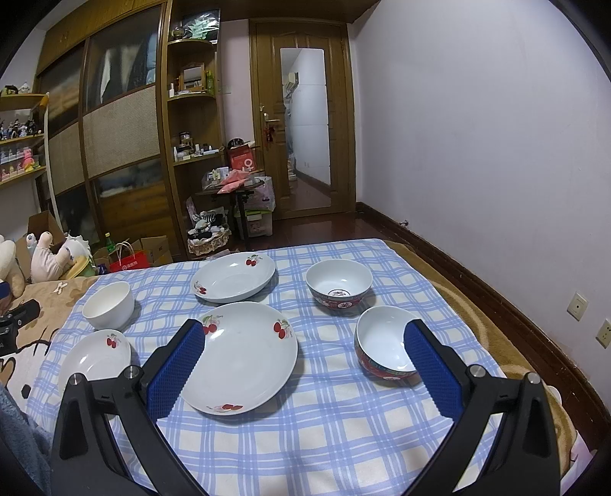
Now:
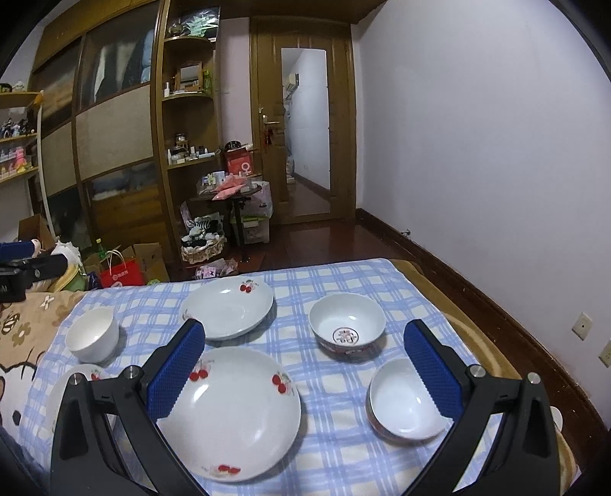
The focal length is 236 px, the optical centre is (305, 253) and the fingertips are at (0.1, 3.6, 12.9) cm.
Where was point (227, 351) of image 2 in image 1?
[234, 307]
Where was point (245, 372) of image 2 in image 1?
[250, 324]
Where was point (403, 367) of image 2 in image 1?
[389, 316]
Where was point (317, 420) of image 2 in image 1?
[312, 363]
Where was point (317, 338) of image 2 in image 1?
[313, 296]
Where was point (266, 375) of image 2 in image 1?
[268, 324]
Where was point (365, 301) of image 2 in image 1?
[355, 265]
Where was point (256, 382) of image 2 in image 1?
[259, 332]
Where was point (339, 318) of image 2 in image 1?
[333, 281]
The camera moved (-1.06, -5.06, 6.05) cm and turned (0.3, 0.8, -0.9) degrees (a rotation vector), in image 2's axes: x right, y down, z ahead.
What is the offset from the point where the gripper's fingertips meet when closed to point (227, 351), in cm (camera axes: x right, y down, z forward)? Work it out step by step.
In image 1: (234, 307)
Lens distortion: too large to triangulate
Depth by eye: about 29.6 cm
Right of the camera: about -10.8 cm
Down from the camera: about 13.7 cm
From the fingertips = (right, down, depth) - fingertips = (-10.8, 13.7, 29.6) - (0.1, 3.6, 12.9) = (-10.9, 10.1, 16.7) cm
Between the fingers? no
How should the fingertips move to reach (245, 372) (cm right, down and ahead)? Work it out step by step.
In image 1: (250, 324)
Lens distortion: too large to triangulate
Depth by eye: about 28.5 cm
Right of the camera: about -8.1 cm
Down from the camera: about 16.2 cm
From the fingertips = (right, down, depth) - fingertips = (-8.1, 16.2, 28.5) - (0.1, 3.6, 12.9) = (-8.2, 12.6, 15.6) cm
Between the fingers? no
